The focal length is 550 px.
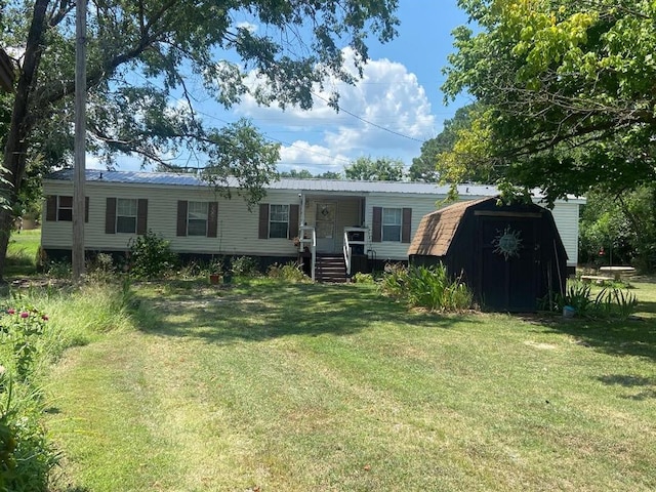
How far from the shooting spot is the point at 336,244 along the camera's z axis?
21.1m

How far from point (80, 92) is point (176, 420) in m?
10.1

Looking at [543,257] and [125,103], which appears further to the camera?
[125,103]

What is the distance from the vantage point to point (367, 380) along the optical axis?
228 inches

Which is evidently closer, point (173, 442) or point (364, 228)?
point (173, 442)

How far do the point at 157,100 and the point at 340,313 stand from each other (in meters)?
10.5

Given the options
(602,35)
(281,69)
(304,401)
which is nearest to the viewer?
(304,401)

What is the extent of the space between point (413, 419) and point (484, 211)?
300 inches

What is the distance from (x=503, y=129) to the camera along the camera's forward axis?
30.9 feet

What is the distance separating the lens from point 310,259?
1942 cm

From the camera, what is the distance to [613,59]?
6109 mm

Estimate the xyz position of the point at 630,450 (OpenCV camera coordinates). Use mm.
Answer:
(2170, 1465, 3975)

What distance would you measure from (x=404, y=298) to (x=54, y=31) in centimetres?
1217

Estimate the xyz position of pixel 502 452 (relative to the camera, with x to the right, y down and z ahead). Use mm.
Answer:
(1220, 1442, 3873)

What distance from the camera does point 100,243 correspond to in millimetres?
19594

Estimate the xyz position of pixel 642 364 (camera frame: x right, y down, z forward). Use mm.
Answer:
(3895, 1468, 6879)

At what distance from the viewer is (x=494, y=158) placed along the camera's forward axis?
408 inches

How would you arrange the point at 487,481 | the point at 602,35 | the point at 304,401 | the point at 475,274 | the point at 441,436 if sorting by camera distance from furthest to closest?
the point at 475,274, the point at 602,35, the point at 304,401, the point at 441,436, the point at 487,481

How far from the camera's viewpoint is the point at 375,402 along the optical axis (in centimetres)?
501

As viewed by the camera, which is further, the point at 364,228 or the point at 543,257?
the point at 364,228

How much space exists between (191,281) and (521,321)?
10.3 meters

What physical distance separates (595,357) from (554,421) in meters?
3.18

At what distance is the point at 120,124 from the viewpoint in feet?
59.0
